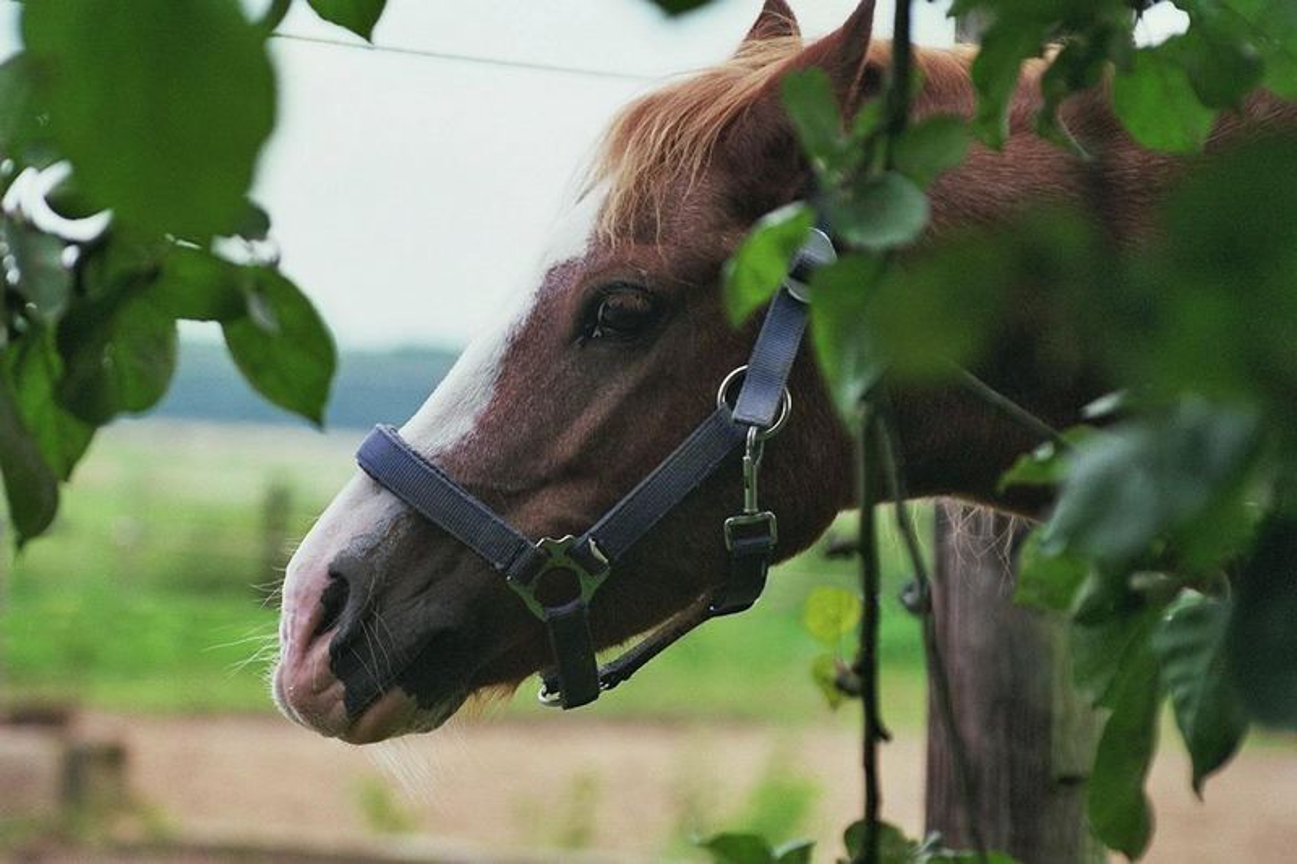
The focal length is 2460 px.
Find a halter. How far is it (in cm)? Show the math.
Position in the image: (633, 508)
Edges: (509, 585), (834, 258)
Size in the image = √((834 − 509)² + (585 − 258)²) = 461 px
True size ≈ 32.1 cm
Distance from the camera = focal length × true size / size in the image = 2460 × 32.1 / 461 = 171.3 cm
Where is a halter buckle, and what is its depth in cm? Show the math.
Position in the image: (568, 561)
Edges: (519, 595), (602, 550)
Size in the image = √((602 − 519)² + (595 − 550)²) = 94 px
True size ≈ 6.6 cm
Distance from the camera = focal length × true size / size in the image = 2460 × 6.6 / 94 = 172.7 cm
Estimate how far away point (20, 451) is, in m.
0.97
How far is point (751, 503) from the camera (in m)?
1.72
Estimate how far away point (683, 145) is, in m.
1.76
